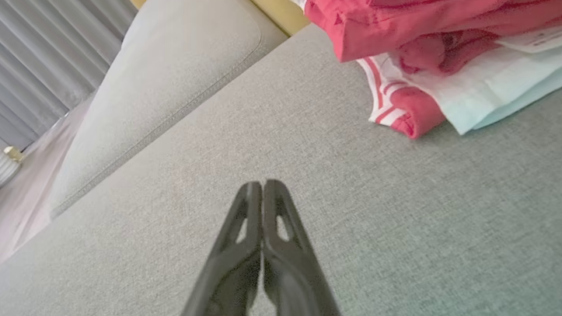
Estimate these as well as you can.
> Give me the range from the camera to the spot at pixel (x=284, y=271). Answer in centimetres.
Looks like 7.4cm.
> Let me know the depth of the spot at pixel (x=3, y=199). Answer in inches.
Estimated at 108.9in.
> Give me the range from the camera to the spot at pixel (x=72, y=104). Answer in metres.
Estimated at 3.761m.
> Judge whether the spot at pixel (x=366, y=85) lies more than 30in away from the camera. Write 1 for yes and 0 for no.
0
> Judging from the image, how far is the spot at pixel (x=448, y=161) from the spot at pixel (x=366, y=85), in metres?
That's roughly 0.096m.
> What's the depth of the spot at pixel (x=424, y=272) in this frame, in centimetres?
Roughly 16.2cm from the viewpoint.
